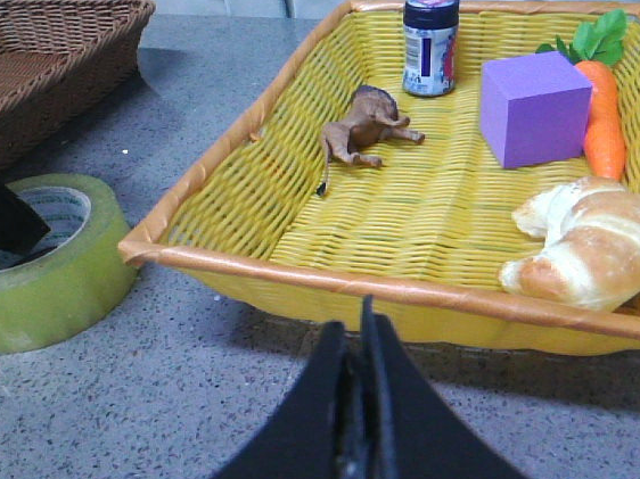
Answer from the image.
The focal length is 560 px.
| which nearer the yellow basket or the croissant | the croissant |
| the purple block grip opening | 8 cm |
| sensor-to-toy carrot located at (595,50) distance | 48 cm |
